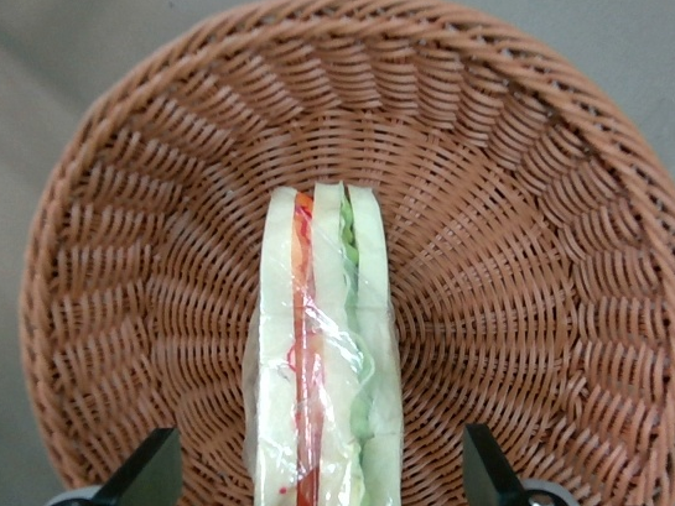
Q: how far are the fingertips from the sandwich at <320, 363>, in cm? Looks like 1.6 centimeters.
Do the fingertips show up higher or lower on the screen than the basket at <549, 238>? The fingertips are lower in the image.
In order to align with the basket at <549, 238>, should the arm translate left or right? Easy: right.
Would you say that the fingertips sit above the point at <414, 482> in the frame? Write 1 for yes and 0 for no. 1.
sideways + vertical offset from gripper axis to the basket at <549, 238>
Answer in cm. Move 10.5 centimeters right and 5.0 centimeters up.
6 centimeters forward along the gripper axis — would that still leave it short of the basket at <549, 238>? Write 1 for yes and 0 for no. 1
